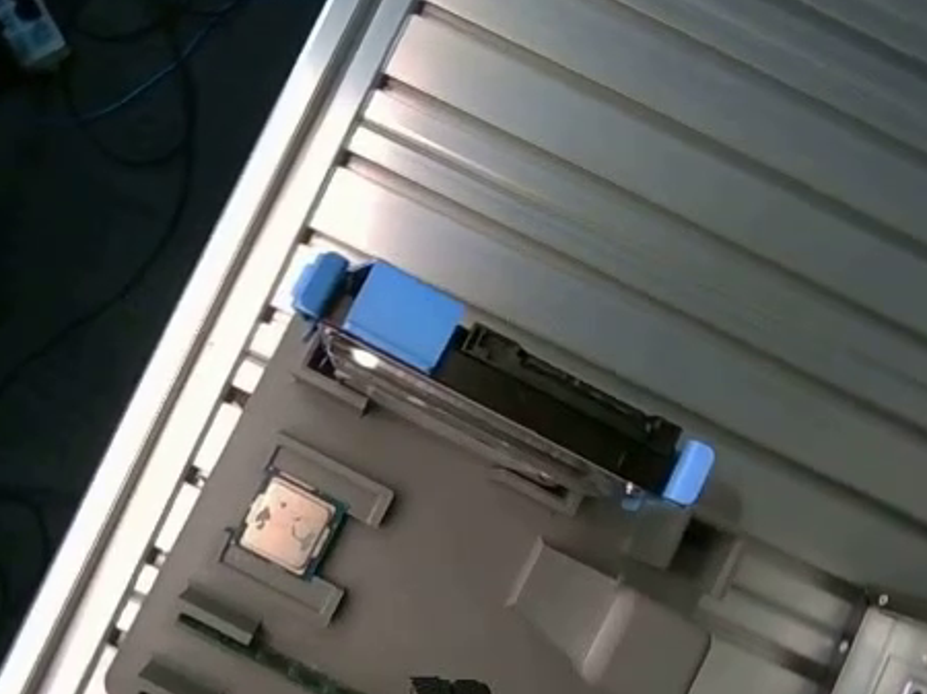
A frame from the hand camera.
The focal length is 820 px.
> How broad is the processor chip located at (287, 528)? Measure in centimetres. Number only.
3.5
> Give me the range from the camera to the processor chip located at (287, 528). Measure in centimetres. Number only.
34.5
